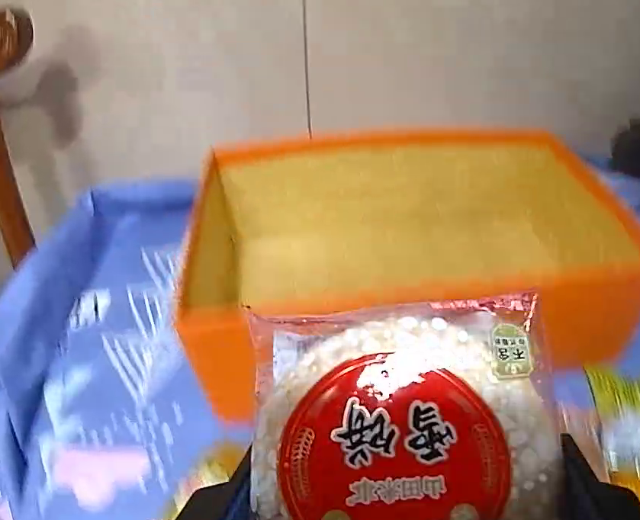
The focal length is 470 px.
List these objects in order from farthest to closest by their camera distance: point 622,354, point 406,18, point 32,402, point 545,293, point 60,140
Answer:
point 60,140 > point 406,18 > point 32,402 > point 622,354 > point 545,293

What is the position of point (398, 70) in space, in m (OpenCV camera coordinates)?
(0.082, -0.221, 0.508)

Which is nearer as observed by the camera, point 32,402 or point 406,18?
point 32,402

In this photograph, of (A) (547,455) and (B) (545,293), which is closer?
(A) (547,455)

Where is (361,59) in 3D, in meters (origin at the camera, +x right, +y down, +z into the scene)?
(0.039, -0.228, 0.498)

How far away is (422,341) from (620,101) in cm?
61.6

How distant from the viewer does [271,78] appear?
50.7cm

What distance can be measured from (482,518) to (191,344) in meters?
0.215

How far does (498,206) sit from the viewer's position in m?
0.483

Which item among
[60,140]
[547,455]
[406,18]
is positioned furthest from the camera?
[60,140]

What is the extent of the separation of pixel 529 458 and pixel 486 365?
24 mm

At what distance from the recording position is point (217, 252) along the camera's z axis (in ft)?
1.275

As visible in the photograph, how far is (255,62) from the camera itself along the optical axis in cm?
49.3

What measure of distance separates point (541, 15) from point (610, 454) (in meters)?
0.480

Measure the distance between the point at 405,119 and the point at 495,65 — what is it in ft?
0.423

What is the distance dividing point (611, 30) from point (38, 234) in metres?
0.815

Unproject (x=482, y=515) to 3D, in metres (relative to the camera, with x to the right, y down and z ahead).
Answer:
(0.032, 0.052, 0.081)

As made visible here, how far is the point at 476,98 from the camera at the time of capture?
20.91 inches

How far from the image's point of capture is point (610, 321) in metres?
0.294

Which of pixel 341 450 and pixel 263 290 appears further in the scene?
pixel 263 290

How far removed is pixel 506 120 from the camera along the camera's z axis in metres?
0.548

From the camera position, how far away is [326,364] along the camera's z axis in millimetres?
102

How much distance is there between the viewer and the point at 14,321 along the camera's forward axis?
39.9 centimetres
